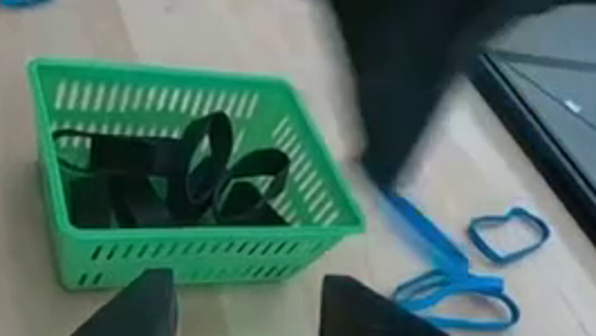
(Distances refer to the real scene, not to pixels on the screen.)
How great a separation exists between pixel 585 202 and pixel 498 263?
4.30 inches

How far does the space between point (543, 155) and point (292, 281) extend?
272 millimetres

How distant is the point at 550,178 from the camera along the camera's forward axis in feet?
1.87

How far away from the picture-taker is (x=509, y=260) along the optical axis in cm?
48.0

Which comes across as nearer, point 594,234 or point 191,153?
point 191,153

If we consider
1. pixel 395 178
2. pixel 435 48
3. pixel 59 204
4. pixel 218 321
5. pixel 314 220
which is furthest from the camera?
pixel 314 220

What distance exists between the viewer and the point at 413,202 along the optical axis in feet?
1.59

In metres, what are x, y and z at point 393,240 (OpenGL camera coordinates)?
(0.055, -0.044, -0.451)

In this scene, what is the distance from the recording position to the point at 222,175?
1.253 ft

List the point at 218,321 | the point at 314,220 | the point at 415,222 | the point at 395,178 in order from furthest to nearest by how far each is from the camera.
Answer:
the point at 415,222
the point at 314,220
the point at 218,321
the point at 395,178

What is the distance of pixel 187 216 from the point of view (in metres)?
0.36

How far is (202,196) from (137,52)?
0.513 feet

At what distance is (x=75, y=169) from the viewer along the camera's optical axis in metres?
0.36

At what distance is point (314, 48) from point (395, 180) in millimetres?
325

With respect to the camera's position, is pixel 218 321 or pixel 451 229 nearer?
pixel 218 321

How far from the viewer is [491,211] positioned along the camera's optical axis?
515 mm

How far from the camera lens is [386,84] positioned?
24.8 cm

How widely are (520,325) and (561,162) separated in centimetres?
16.6

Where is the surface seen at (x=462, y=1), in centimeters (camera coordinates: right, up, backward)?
(4.9, 5.1, -23.4)

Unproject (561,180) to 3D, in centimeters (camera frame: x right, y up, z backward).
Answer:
(18.9, -0.9, -56.4)

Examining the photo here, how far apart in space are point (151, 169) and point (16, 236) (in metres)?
0.07

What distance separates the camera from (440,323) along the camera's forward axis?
1.359 ft
